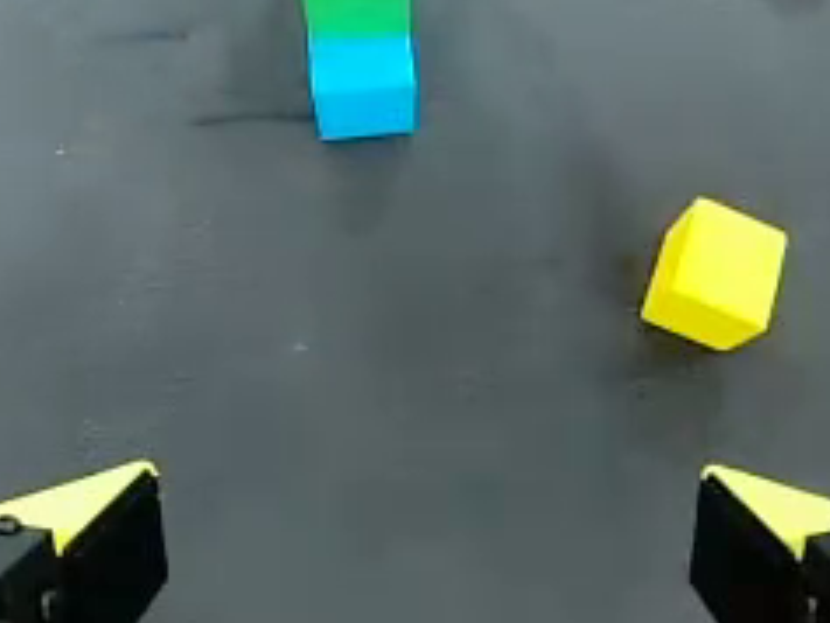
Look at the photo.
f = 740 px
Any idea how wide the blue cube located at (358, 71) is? 3.0 cm
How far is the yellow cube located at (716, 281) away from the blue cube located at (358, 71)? 11.8 cm
